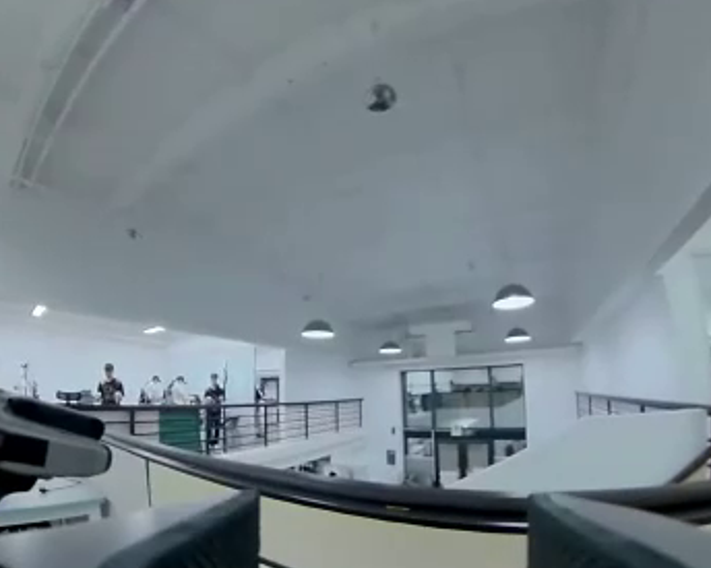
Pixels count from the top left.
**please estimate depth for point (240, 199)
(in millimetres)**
3615 mm

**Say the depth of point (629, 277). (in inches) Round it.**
97 in

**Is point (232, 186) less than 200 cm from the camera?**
no

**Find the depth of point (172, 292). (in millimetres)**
4084 mm

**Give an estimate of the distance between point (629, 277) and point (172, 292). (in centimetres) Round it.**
546 cm

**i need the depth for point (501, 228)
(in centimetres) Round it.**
379 cm

